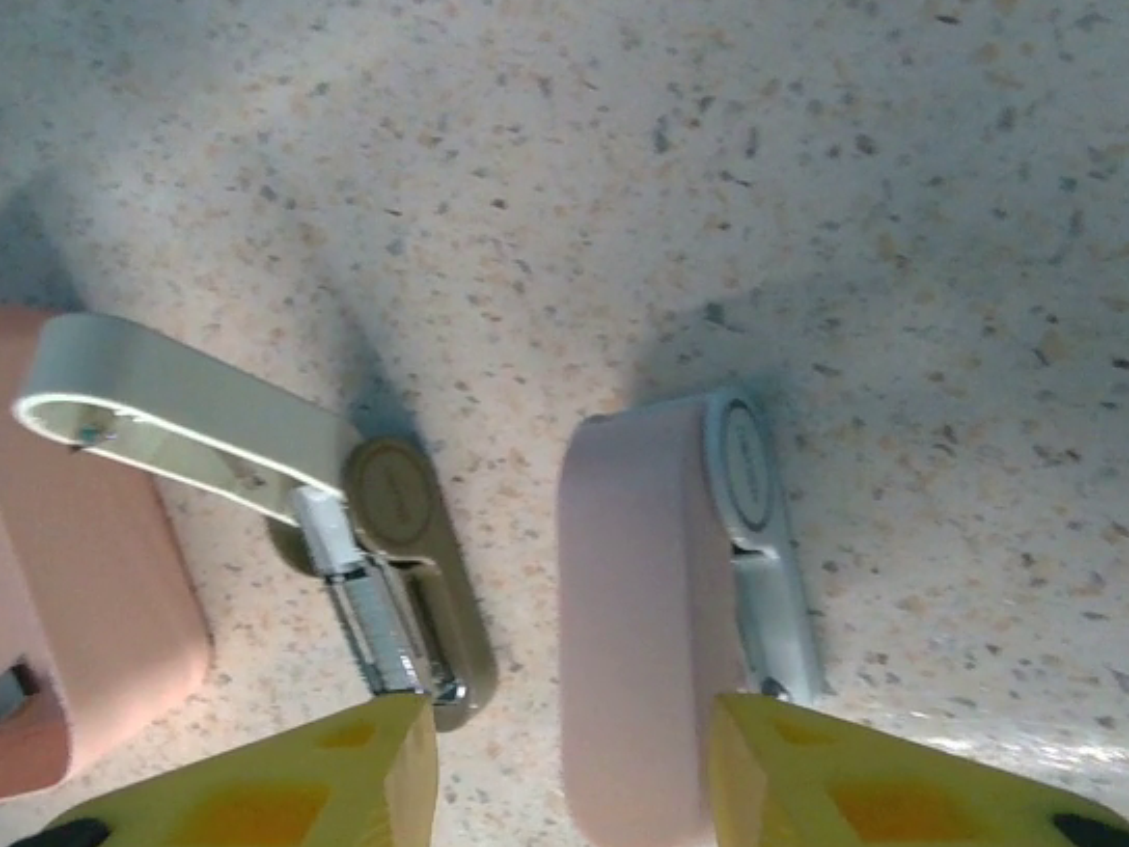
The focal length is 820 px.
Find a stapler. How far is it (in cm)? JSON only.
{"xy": [115, 391], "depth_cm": 12.4}
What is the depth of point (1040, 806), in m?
0.063
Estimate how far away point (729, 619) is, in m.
0.115
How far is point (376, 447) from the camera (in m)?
0.164
